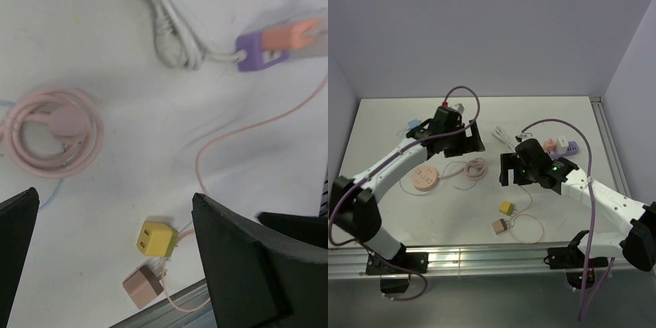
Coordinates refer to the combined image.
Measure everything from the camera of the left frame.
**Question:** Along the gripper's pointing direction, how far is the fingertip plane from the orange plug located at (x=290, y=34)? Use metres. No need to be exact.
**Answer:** 0.24 metres

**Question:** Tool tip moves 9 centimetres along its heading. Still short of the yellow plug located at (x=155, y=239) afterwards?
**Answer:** no

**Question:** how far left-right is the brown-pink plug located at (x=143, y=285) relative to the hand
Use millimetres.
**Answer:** right by 31 millimetres

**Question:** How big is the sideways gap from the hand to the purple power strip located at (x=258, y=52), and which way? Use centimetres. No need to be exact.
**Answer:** right by 18 centimetres

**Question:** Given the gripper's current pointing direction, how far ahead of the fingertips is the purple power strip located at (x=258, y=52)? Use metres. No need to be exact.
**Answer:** 0.26 metres

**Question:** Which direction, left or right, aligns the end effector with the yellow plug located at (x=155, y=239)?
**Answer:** right

